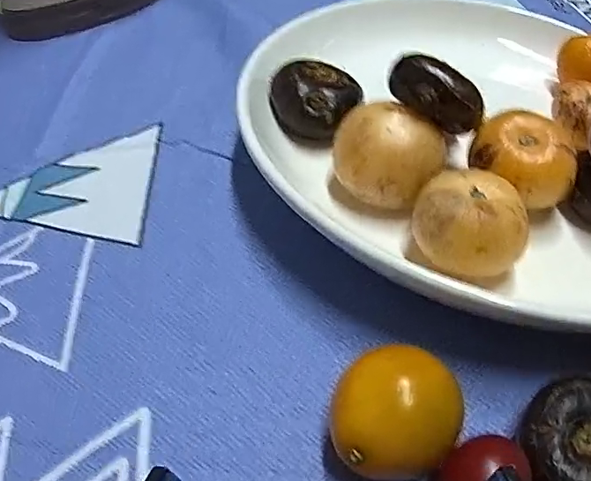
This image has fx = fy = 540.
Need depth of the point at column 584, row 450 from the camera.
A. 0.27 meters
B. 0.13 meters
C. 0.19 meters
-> B
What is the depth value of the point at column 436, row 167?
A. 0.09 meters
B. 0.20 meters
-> B
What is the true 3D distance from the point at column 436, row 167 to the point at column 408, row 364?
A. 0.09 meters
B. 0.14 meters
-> A
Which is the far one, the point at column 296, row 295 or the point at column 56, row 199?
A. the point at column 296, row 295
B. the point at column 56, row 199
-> B
